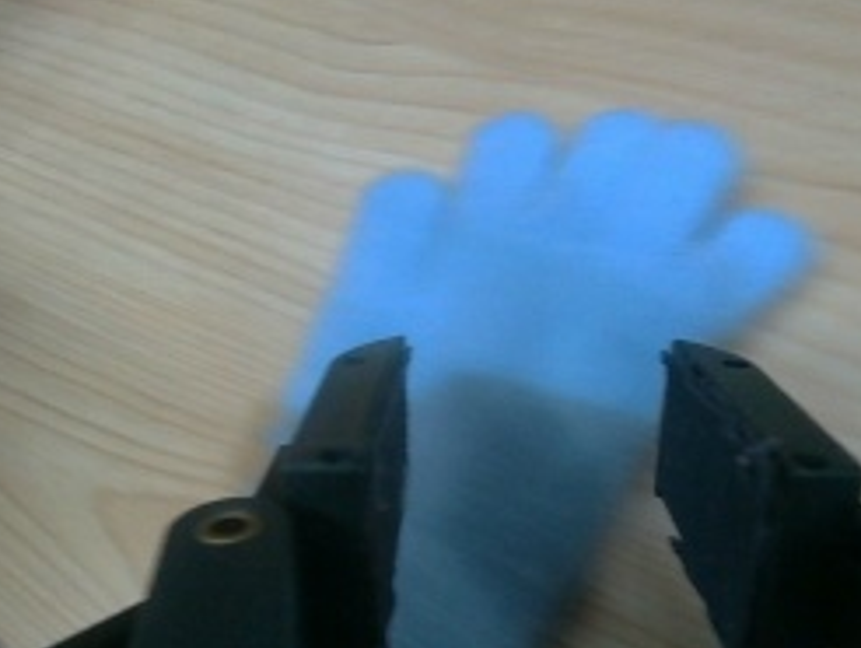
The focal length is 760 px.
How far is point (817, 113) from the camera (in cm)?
16.3
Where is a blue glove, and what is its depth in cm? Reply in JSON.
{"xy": [540, 267], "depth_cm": 14.6}
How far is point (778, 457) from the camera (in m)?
0.074
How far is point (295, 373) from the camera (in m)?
0.152
